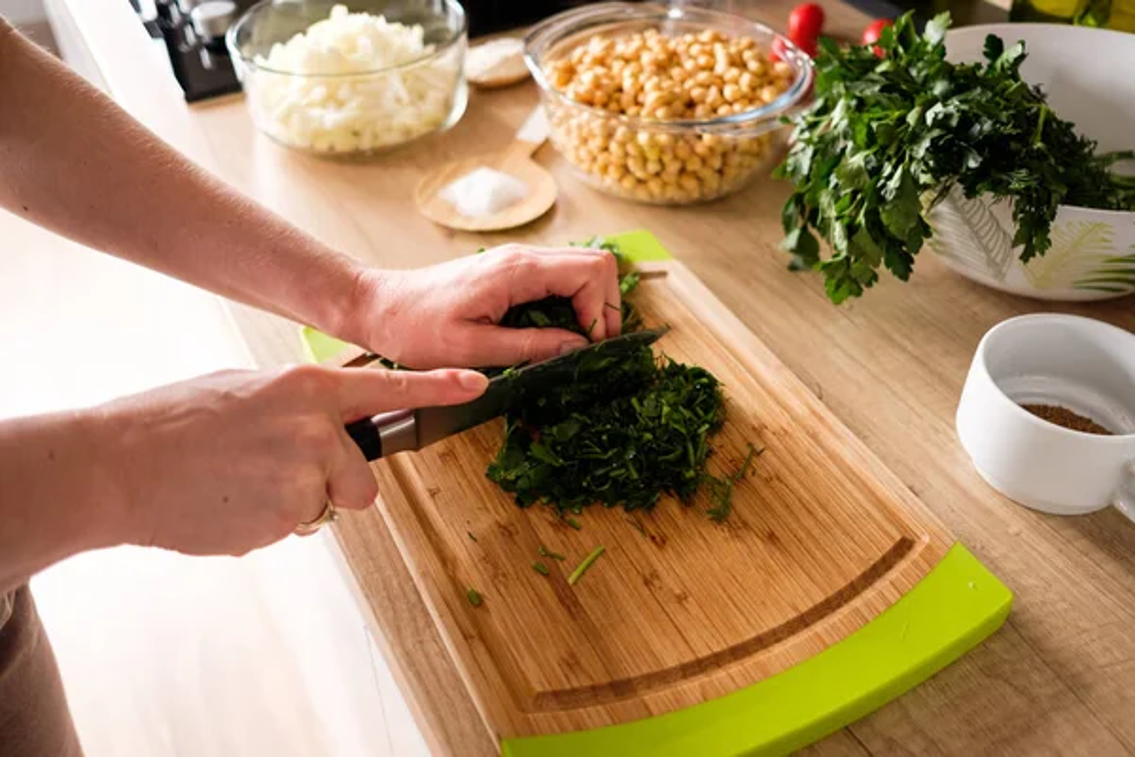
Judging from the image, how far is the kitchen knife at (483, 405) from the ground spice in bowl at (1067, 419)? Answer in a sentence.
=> The distance of the kitchen knife at (483, 405) from the ground spice in bowl at (1067, 419) is about 0.283 meters.
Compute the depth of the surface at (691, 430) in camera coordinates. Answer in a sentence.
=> The depth of the surface at (691, 430) is 0.750 meters.
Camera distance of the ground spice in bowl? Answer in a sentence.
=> The distance between the camera and the ground spice in bowl comes out to 0.736 meters.
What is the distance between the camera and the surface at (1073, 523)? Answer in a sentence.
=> The z-distance from the camera to the surface at (1073, 523) is 0.736 meters.
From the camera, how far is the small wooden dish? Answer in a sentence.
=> The camera is separated from the small wooden dish by 0.972 meters.
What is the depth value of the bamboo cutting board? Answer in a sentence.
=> The bamboo cutting board lies at roughly 0.716 meters from the camera.
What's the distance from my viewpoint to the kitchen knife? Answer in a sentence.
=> The distance between the camera and the kitchen knife comes out to 0.742 meters.
